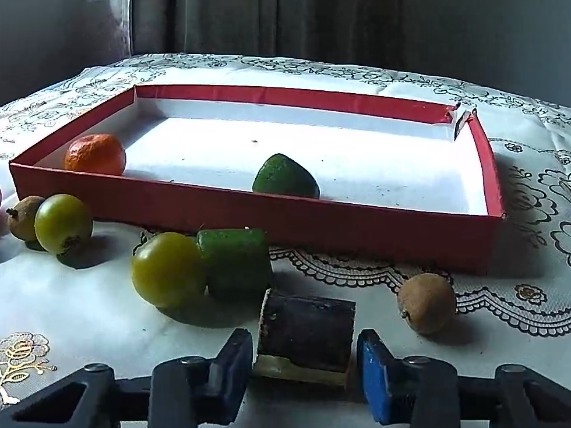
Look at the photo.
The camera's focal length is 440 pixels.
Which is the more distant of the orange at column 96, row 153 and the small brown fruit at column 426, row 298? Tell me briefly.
The orange is deeper.
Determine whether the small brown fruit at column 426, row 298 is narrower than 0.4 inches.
nope
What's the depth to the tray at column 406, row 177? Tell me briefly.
About 12.2 inches.
